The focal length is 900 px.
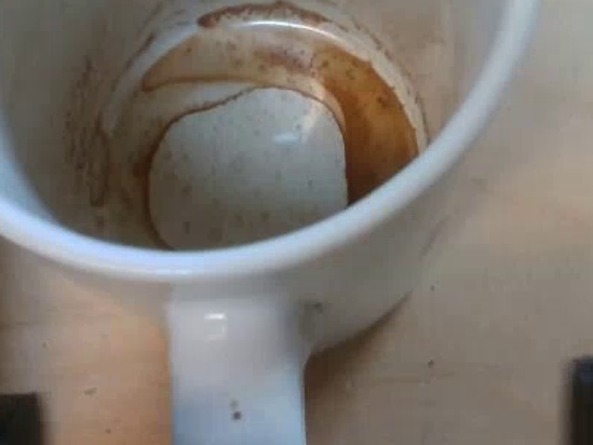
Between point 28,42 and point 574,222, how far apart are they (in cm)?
11.8

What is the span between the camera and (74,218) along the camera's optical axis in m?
0.170

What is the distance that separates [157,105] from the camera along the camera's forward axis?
19.6cm

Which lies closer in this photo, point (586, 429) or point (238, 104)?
point (586, 429)

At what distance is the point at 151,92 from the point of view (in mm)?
194

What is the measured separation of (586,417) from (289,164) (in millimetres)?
110

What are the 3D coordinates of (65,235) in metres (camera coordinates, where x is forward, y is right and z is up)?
(0.101, -0.026, -0.001)

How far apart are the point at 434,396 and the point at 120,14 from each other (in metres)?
0.099

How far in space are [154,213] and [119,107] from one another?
25 mm

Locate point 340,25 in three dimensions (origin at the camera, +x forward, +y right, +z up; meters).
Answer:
(0.188, 0.009, 0.041)

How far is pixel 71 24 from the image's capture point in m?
0.158

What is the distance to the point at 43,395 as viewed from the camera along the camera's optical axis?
19.0 centimetres

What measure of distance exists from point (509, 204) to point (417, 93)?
0.107 ft

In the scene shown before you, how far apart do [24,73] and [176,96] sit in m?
0.057

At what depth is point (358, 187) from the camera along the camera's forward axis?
0.195 meters

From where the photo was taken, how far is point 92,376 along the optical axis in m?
0.191

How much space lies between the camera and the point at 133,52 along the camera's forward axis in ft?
0.607

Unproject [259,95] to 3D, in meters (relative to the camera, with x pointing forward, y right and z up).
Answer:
(0.205, -0.008, 0.029)

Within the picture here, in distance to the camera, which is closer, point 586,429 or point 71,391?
point 586,429

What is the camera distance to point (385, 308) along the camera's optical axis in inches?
7.39

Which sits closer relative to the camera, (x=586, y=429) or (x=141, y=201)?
(x=586, y=429)
